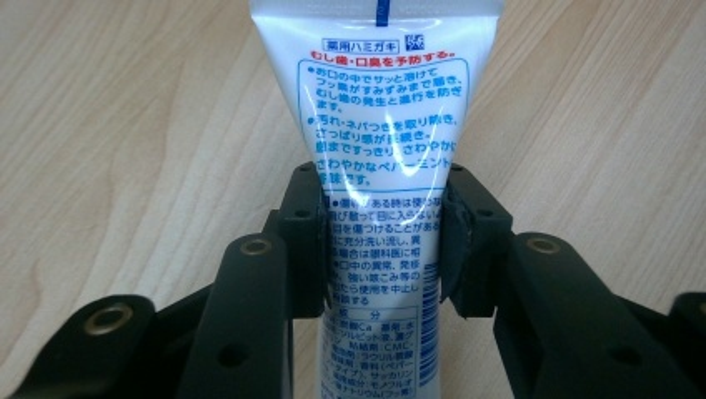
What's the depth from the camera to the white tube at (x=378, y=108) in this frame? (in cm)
Around 8.6 cm.
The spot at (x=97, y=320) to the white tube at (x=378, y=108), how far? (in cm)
6.9 cm
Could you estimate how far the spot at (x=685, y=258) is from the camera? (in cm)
13.6 cm or so.
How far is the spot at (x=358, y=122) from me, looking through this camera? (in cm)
Approximately 8.7 cm.
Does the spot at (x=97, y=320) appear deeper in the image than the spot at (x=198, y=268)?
No
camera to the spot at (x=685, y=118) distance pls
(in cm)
The depth is 14.4 cm.
